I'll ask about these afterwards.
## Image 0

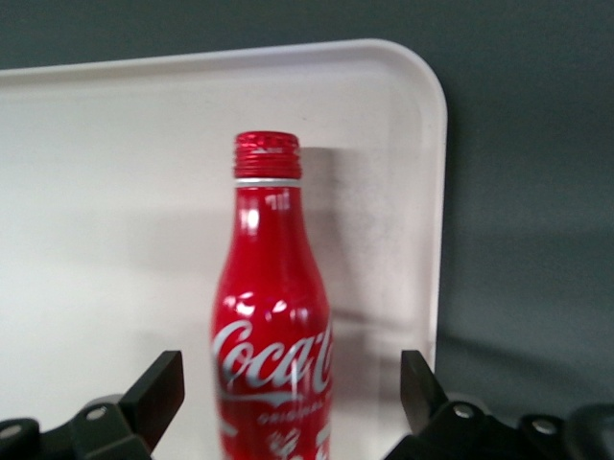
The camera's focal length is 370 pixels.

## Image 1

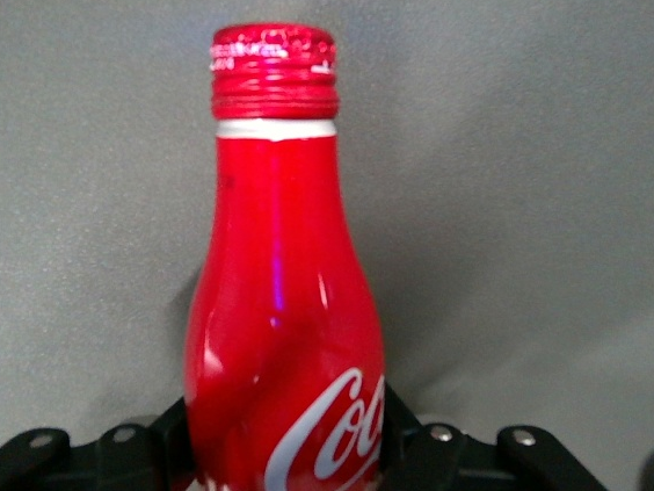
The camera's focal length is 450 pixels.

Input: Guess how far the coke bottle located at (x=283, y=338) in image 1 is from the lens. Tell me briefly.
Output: 9.9 cm.
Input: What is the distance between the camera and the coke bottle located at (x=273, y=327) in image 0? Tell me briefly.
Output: I'd say 14.1 cm.
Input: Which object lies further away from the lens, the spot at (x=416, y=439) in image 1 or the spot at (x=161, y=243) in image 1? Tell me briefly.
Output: The spot at (x=161, y=243) in image 1 is the more distant one.
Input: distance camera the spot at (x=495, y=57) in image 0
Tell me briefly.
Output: 16.1 cm or so.
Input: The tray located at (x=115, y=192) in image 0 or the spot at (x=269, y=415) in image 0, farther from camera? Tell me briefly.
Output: The tray located at (x=115, y=192) in image 0.
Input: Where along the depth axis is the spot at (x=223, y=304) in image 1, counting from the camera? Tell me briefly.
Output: The depth is 10.0 cm.
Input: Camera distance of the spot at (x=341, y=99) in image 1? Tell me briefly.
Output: That's 12.7 cm.
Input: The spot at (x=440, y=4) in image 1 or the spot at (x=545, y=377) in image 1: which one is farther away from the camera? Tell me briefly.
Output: The farther one is the spot at (x=545, y=377) in image 1.
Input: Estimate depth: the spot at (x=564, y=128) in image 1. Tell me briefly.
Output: Roughly 13.3 cm.
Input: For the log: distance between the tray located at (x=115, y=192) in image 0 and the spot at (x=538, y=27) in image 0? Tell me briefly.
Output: Around 22.5 cm.
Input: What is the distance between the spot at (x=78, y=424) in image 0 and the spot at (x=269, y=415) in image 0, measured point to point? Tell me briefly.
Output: Somewhere around 6.8 cm.
